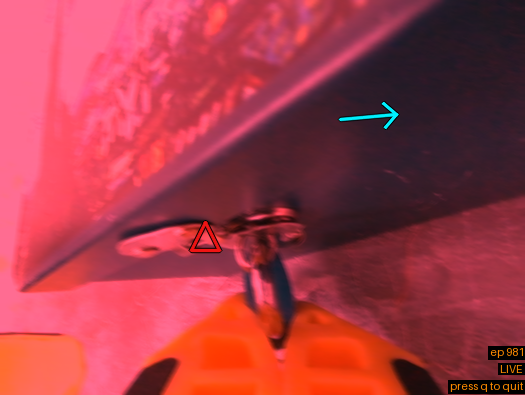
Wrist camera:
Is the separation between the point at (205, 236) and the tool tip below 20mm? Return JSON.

{"result": false}

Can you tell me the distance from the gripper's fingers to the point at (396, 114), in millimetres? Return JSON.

{"result_mm": 70}

